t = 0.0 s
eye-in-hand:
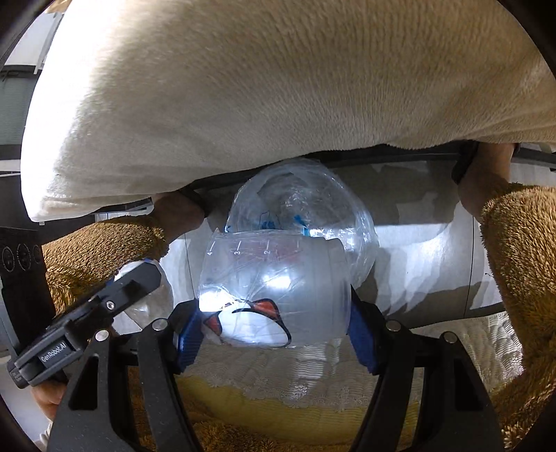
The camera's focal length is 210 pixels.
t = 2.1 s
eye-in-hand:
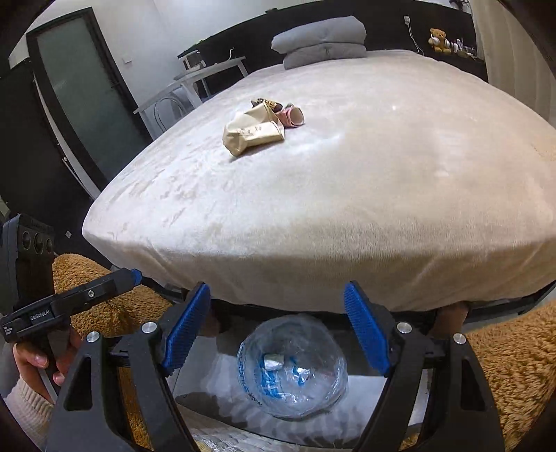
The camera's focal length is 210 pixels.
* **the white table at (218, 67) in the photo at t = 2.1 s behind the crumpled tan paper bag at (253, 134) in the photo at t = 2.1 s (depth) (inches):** 38.0
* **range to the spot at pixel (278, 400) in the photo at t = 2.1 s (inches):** 16.6
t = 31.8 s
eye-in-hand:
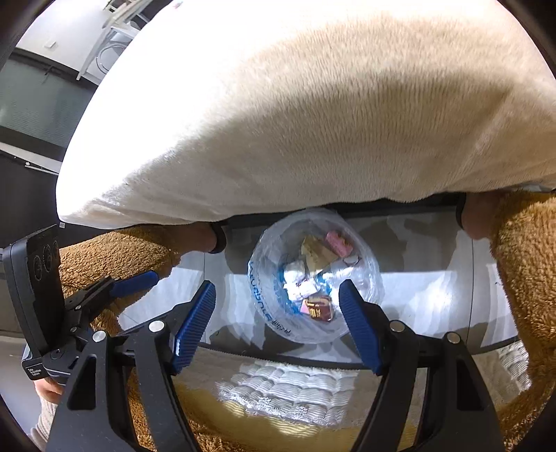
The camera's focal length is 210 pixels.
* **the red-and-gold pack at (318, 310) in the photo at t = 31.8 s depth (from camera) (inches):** 17.7
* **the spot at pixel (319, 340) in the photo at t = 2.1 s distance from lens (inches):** 17.9
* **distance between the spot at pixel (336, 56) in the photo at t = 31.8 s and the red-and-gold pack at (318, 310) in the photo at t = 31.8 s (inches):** 18.4
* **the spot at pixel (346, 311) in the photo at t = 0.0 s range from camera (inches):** 3.3
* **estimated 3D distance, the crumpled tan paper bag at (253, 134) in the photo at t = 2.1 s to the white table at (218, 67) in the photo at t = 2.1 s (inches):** 60.2
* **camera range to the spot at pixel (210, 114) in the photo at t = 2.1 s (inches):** 26.4
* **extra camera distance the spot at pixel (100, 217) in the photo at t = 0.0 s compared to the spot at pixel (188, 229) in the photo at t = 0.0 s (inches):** 17.6
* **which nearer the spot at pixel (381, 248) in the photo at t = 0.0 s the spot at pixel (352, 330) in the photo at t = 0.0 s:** spot at pixel (352, 330) in the photo at t = 0.0 s
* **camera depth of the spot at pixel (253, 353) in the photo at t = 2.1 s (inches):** 18.9
